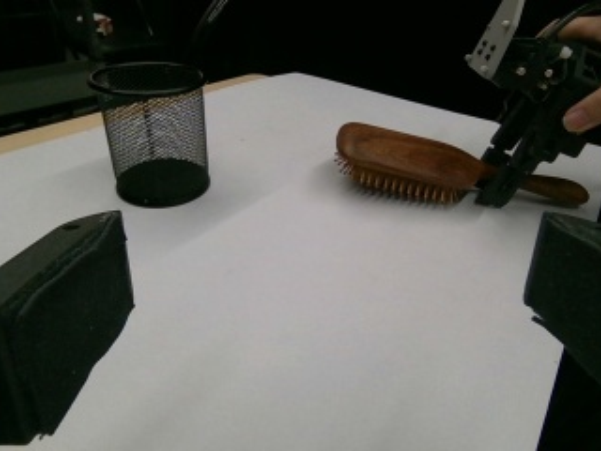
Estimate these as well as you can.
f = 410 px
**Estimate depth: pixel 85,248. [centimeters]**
Somewhere near 7.8cm.

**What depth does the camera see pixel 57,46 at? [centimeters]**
Around 172.2cm.

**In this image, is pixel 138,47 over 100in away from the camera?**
no

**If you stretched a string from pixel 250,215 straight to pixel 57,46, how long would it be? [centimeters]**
Approximately 185.4cm.

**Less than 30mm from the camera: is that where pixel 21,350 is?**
no

